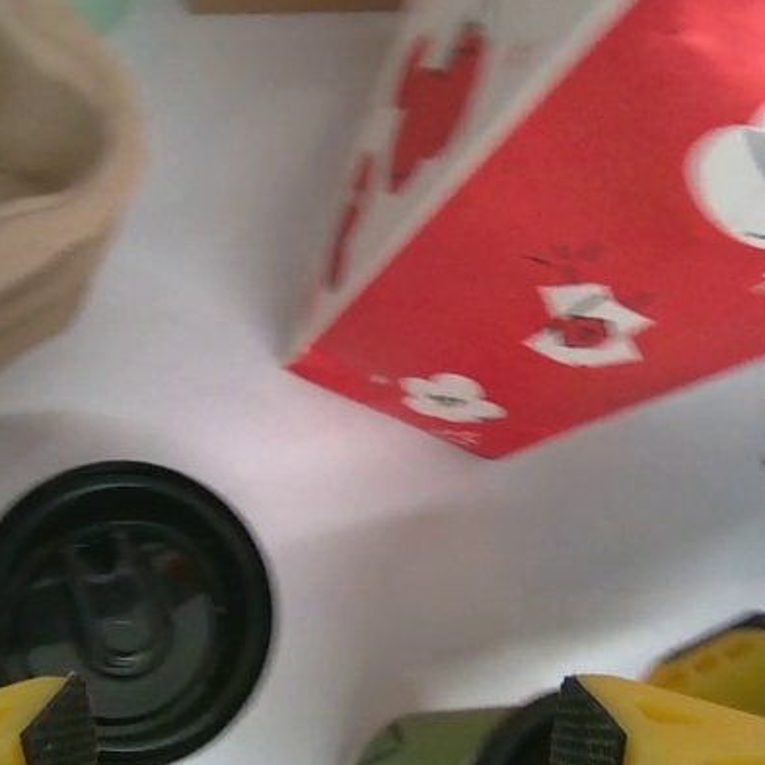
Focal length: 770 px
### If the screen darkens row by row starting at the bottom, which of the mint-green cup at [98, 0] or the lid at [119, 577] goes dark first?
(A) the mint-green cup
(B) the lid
(B) the lid

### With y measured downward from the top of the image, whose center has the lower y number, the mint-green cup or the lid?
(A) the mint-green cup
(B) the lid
(A) the mint-green cup

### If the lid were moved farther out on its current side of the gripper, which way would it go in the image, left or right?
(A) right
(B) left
(B) left

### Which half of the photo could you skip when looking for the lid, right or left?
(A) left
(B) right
(B) right

